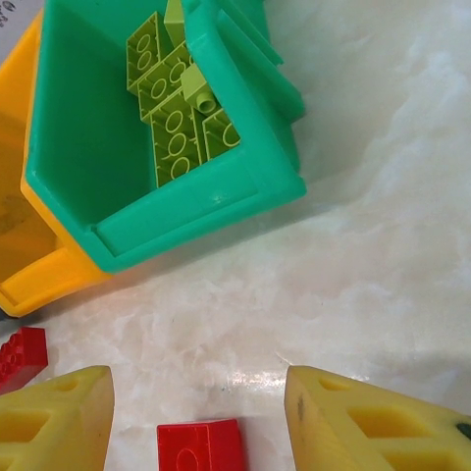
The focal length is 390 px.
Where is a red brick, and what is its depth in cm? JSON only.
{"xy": [199, 446], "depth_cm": 15.7}
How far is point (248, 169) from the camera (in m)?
0.148
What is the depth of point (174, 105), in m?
0.221
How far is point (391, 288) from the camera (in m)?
0.142
